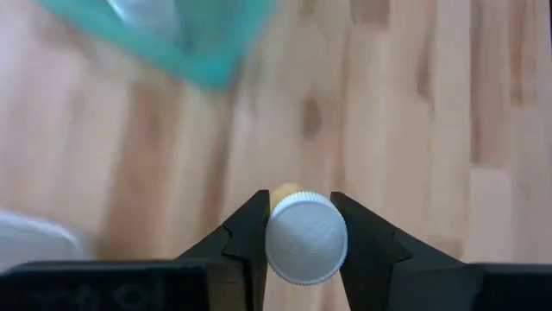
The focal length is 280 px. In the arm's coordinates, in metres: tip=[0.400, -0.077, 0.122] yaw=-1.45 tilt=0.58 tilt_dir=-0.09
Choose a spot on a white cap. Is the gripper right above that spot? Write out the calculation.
White cap: pixel (307, 218)
Going straight down, the gripper lands at: (304, 206)
Error right in the picture: about -0.006 m
Error up in the picture: about -0.005 m
Picture right, in the arm's axes = (cos(yaw), sin(yaw)) = (cos(-1.45), sin(-1.45)) = (0.121, -0.993)
Picture up, in the arm's axes = (-sin(yaw), cos(yaw)) = (0.993, 0.121)
Move = error right * picture right + error up * picture up = -0.006 * (0.121, -0.993) + (-0.005) * (0.993, 0.121) = (-0.006, 0.005) m
New position = tip + move = (0.400, -0.077) + (-0.006, 0.005) = (0.394, -0.072) m
Distance to move = sqrt((-0.006)^2 + 0.005^2) = 0.008 m
Lined up (within 0.02 m)? 0.008 < 0.02, so yes
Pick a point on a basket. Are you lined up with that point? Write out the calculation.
Basket: pixel (207, 60)
Going straight down, the gripper lands at: (304, 206)
Error right in the picture: about -0.059 m
Error up in the picture: about 0.142 m
Picture right, in the arm's axes = (cos(yaw), sin(yaw)) = (cos(-1.45), sin(-1.45)) = (0.121, -0.993)
Picture up, in the arm's axes = (-sin(yaw), cos(yaw)) = (0.993, 0.121)
Move = error right * picture right + error up * picture up = -0.059 * (0.121, -0.993) + 0.142 * (0.993, 0.121) = (0.134, 0.076) m
New position = tip + move = (0.400, -0.077) + (0.134, 0.076) = (0.534, -0.001) m
Distance to move = sqrt(0.134^2 + 0.076^2) = 0.154 m
Lined up (within 0.02 m)? 0.154 >= 0.02, so no
